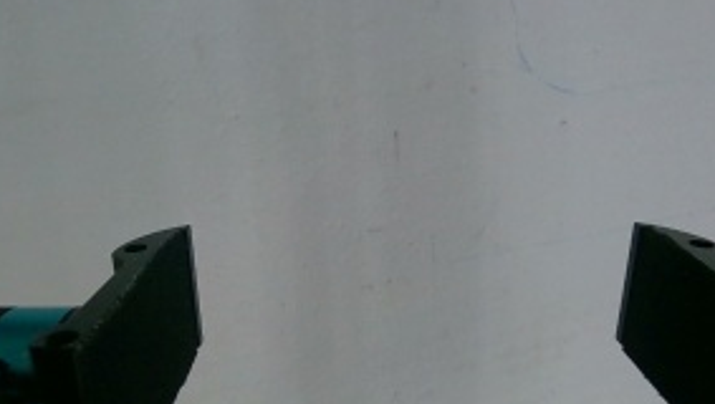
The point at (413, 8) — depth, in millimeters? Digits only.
247
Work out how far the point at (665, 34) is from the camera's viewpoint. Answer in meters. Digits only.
0.278
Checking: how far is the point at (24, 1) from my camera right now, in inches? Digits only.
8.4
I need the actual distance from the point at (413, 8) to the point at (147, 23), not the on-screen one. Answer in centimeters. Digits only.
11.3
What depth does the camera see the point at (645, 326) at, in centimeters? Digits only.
10.1
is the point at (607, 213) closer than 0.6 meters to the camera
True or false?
true
